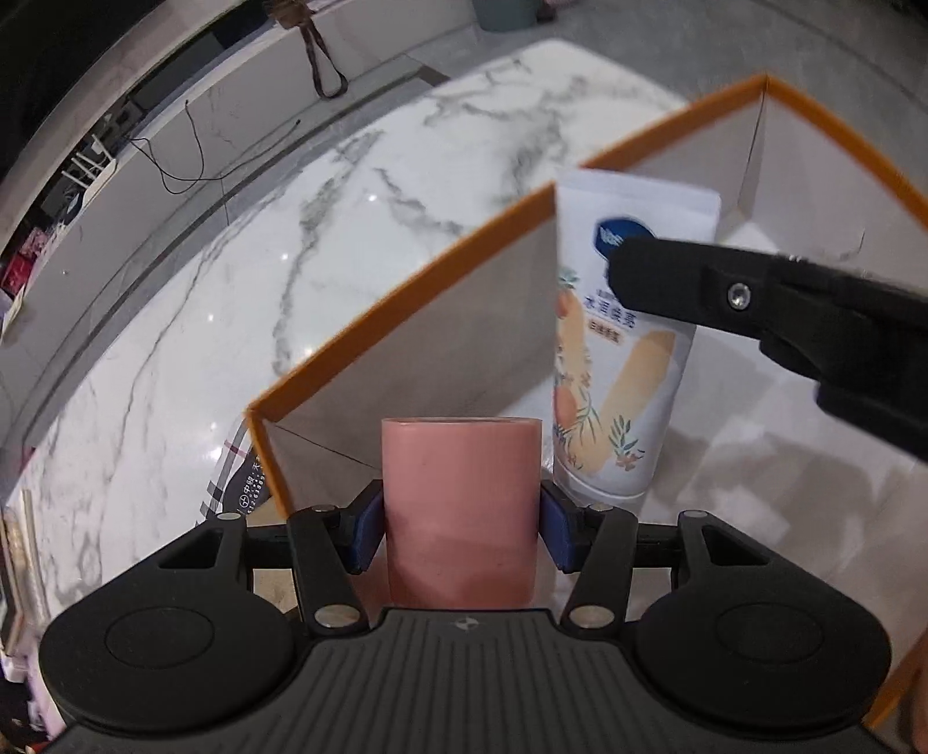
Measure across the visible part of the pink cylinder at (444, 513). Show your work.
True size ≈ 4.7 cm
Opposite edges: (384, 513), (540, 513)
Size in pixels = 540 - 384 = 156 px
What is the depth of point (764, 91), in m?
0.139
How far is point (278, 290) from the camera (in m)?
0.320
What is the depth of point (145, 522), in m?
0.282
